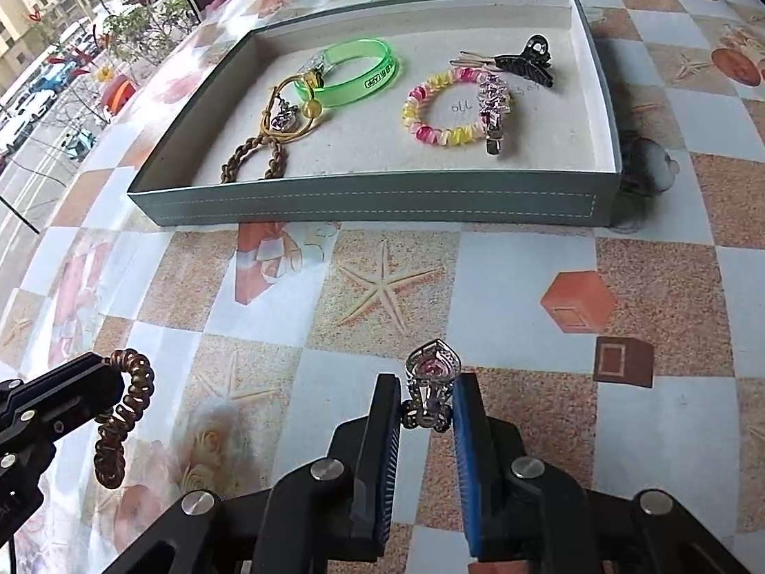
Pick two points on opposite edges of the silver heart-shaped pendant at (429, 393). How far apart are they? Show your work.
Real size ≈ 2.8 cm
Edges: (425, 428), (437, 339)
Apparent size = √((437 − 425)² + (428 − 339)²) = 90 px
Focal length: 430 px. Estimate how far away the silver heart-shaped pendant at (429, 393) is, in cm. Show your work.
Distance from the camera = focal length × real size / apparent size = 430 × 2.8 / 90 = 13.4 cm
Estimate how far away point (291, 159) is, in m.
0.254
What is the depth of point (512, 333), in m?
0.173
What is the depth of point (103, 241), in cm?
26.1
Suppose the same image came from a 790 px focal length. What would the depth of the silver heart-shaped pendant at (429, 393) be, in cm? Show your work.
Distance from the camera = focal length × real size / apparent size = 790 × 2.8 / 90 = 24.6 cm
